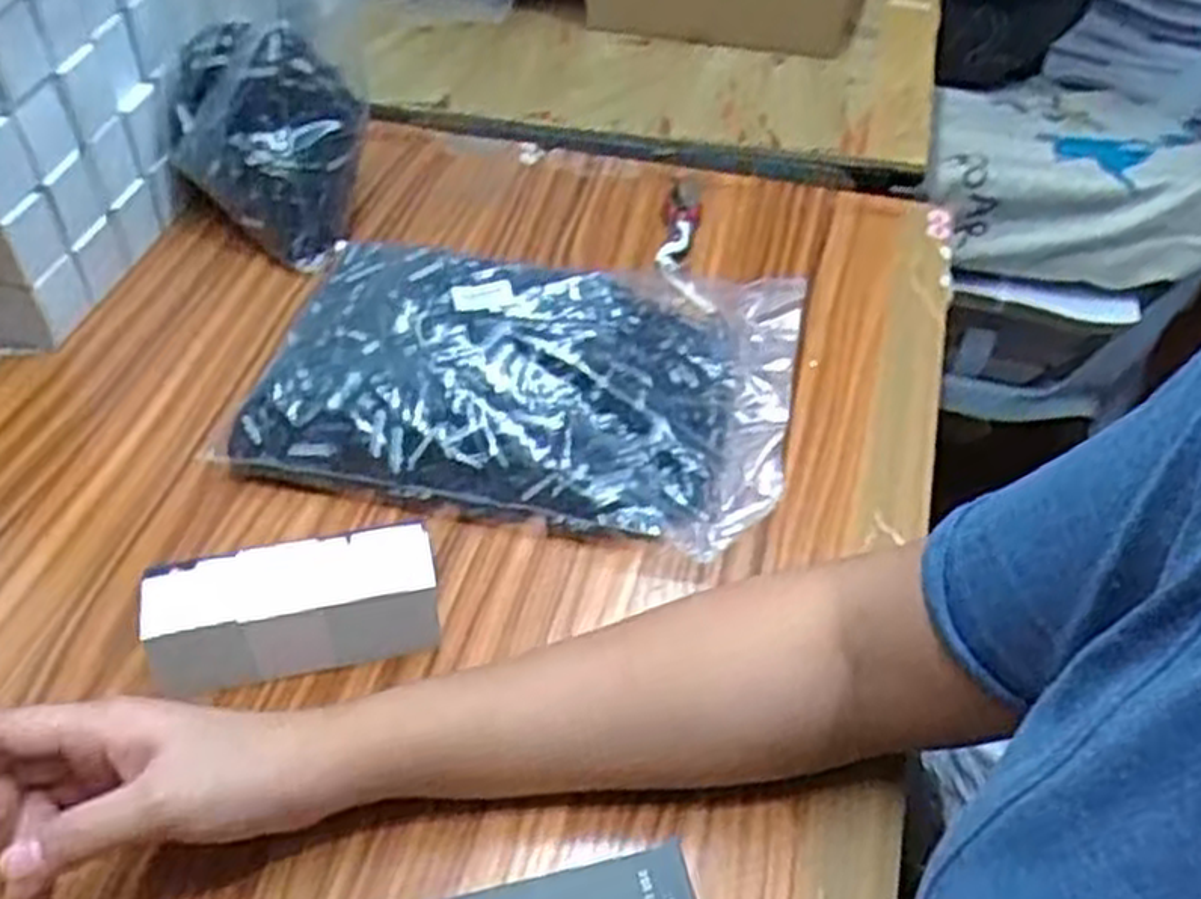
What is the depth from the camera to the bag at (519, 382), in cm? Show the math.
Edge pixels: (270, 360), (789, 423)
True size across the line of sight: about 28.1 cm
Size in pixels = sqrt((789 - 270)^2 + (423 - 360)^2) = 523 px
Focal length: about 1110 px
Depth = focal length * true size / size in pixels = 1110 * 28.1 / 523 = 59.6 cm
